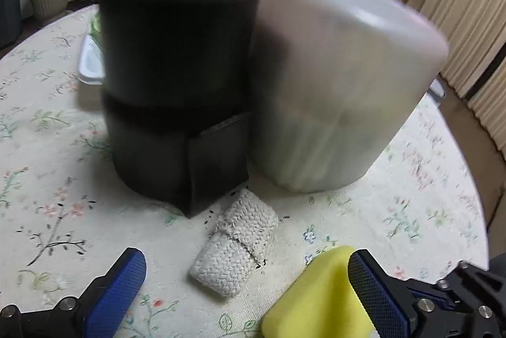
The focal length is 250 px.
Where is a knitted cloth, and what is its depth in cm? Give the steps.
Position in the image: (235, 249)
Endpoints: (213, 289), (262, 201)
Apparent span = √((262 − 213)² + (289 − 201)²) = 101 px
Real span ≈ 5.0 cm
Distance = focal length × real span ÷ apparent span = 250 × 5.0 ÷ 101 = 12.4 cm
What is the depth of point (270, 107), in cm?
11.9
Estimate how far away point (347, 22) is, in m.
0.07
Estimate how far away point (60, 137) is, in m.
0.14
